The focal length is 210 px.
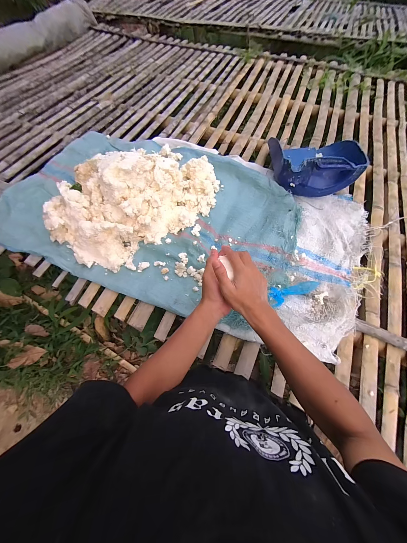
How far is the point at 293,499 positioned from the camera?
0.17m

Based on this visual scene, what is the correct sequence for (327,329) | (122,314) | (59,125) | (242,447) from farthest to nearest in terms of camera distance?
(59,125), (122,314), (327,329), (242,447)

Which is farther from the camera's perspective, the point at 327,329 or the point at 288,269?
the point at 288,269

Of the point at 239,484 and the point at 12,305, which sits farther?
the point at 12,305

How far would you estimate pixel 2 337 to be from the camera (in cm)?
131.3

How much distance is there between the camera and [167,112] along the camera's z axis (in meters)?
1.08

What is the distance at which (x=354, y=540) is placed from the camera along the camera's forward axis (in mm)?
150

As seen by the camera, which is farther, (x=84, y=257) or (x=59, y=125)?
(x=59, y=125)

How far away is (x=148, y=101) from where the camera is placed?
3.714 feet

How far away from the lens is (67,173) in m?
0.81

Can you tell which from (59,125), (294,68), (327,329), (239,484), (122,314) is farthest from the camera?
(294,68)

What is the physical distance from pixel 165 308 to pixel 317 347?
42.4 cm

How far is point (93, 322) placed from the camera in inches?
54.48

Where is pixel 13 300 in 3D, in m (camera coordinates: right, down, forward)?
(-1.277, 0.194, 1.390)

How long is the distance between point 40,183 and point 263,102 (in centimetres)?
114.6

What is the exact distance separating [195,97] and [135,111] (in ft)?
1.12

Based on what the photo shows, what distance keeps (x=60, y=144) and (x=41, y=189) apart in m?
0.35

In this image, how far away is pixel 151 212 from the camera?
0.68 metres

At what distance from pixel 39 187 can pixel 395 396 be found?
1.26m

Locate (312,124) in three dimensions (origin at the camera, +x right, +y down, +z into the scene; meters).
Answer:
(0.539, -0.729, 1.022)

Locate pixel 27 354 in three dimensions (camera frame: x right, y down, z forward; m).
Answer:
(-1.101, 0.520, 1.290)

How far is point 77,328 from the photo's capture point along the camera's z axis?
1.37 metres

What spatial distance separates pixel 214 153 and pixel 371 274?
28.63 inches
